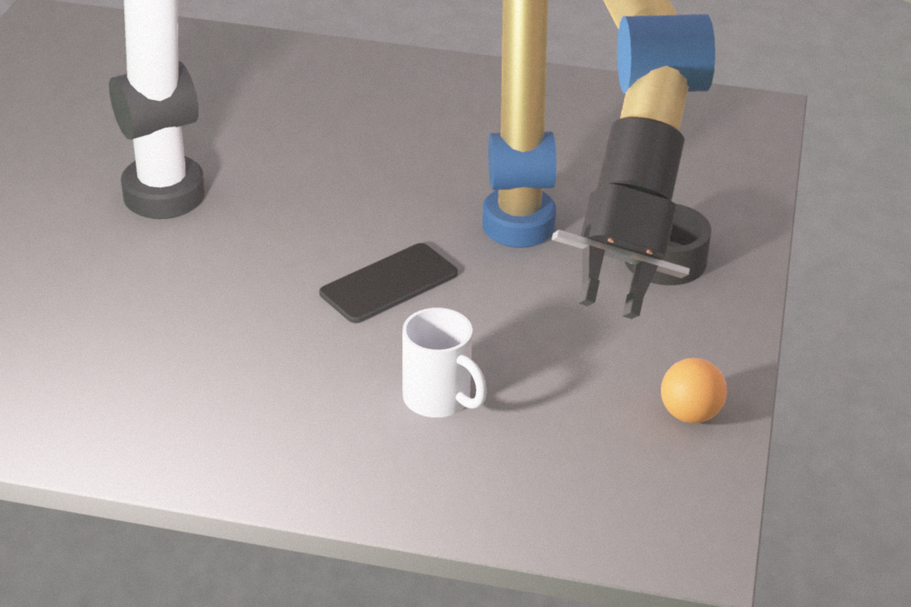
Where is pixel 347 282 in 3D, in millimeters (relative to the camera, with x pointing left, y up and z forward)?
(121, 24, 1908)

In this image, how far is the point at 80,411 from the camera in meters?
1.744

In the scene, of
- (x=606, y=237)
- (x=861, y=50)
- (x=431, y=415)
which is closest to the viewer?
(x=606, y=237)

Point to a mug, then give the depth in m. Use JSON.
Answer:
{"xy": [439, 364], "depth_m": 1.701}

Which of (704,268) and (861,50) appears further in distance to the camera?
(861,50)

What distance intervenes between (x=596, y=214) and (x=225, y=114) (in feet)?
3.037

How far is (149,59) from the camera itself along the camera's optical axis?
1.879m

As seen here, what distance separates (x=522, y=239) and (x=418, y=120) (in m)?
0.305

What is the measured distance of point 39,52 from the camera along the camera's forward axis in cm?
231.0

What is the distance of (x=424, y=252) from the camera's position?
195.4 centimetres

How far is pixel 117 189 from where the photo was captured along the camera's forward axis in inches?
81.00

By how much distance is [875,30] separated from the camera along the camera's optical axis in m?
4.278

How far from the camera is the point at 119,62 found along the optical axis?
90.21 inches

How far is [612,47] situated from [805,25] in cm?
51.6

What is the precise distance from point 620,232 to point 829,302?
212.6 cm

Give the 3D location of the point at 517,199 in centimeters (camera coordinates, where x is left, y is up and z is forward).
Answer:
(-7.2, 12.0, 195.4)

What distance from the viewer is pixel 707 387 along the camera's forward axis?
170.4 cm

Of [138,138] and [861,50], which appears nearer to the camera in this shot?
[138,138]

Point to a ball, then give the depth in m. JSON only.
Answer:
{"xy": [694, 390], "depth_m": 1.702}
